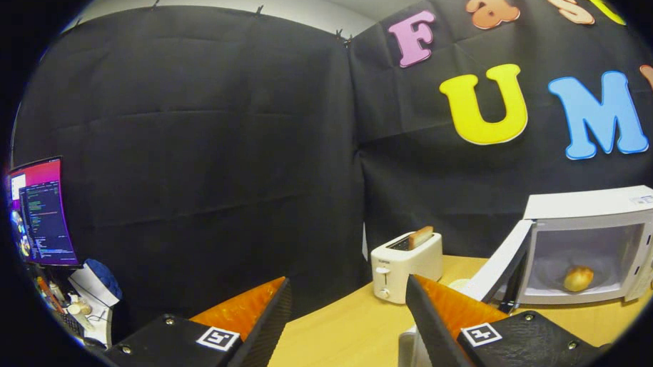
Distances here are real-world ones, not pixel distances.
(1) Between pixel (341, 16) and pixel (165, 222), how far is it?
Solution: roughly 234.7 cm
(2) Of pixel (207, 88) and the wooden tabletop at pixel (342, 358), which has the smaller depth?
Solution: the wooden tabletop at pixel (342, 358)
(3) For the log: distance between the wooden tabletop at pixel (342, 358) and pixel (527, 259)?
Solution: roughly 39.7 cm
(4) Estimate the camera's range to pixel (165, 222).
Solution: roughly 59.6 cm
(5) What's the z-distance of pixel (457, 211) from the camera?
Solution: roughly 73.6 cm
